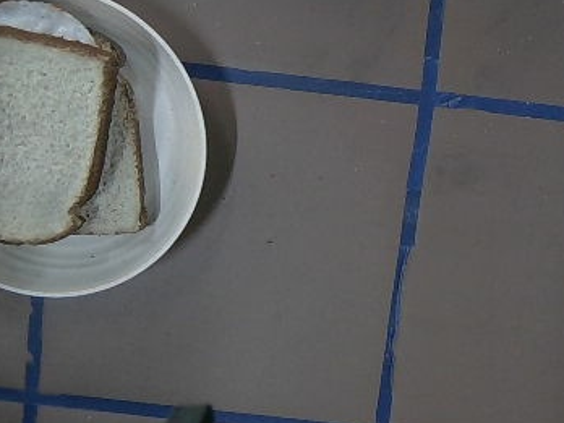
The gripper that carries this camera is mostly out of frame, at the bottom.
(1) Which way is the bread located at (21, 101), left or right of the gripper jaws? Reply in plain English.
Solution: With respect to the fingers, the bread located at (21, 101) is located on the left.
(2) If we only count the gripper's forward direction, how far is the bread located at (21, 101) from the fingertips? No need to be exact. Reply in plain English.
Solution: Counting only the direction the gripper points, the bread located at (21, 101) is ahead of the jaw tips by 30 centimeters.
(3) What's the vertical misalignment between the gripper heading and the bread located at (21, 101), seen in the wrist cam? No need to be exact. Reply in plain English.
Solution: Measured in the wrist cam image, the bread located at (21, 101)'s vertical distance from the end effector's aim line is 5 centimeters up.
